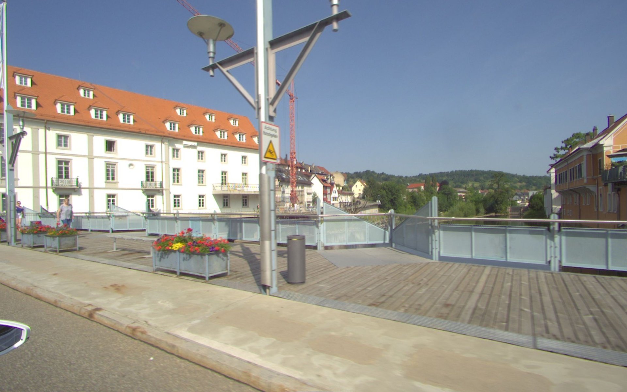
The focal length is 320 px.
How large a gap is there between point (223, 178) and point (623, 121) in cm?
5335

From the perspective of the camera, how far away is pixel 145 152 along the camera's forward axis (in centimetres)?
4164

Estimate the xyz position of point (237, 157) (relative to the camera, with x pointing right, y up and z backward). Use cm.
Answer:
(-1237, 696, -5217)

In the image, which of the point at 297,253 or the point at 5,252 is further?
the point at 5,252

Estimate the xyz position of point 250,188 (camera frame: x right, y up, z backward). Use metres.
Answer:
(-10.63, 2.09, -53.74)

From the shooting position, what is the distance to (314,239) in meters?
9.41

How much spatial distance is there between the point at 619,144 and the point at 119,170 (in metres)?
56.5

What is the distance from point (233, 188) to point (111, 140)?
1734 centimetres

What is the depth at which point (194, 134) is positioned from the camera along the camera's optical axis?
48.1 m

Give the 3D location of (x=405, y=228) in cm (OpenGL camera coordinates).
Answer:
(256, -71, -895)

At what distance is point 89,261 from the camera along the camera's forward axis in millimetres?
7965

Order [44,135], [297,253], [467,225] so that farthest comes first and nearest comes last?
1. [44,135]
2. [467,225]
3. [297,253]

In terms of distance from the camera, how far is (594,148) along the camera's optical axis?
3674 centimetres

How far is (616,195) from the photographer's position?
105ft

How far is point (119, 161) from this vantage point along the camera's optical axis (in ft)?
129

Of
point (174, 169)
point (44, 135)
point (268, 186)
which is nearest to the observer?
point (44, 135)

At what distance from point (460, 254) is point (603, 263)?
2.43 m

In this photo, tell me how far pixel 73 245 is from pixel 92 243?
6.38ft

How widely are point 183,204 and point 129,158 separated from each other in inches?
352

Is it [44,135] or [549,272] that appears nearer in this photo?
[549,272]

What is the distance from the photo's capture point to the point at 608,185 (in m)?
33.7

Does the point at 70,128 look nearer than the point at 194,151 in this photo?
Yes

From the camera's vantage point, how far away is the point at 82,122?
121 ft
